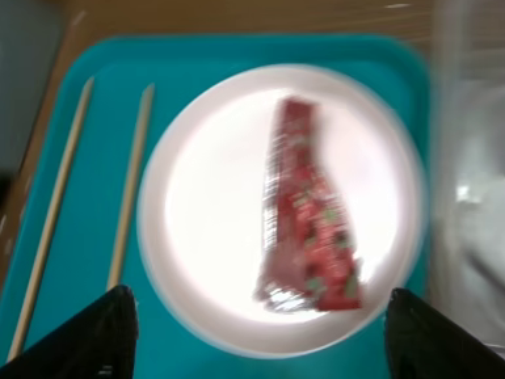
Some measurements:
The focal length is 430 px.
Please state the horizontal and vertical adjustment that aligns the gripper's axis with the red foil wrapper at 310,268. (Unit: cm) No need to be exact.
right 3 and down 10
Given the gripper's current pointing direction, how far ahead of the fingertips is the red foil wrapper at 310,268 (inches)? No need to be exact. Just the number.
5
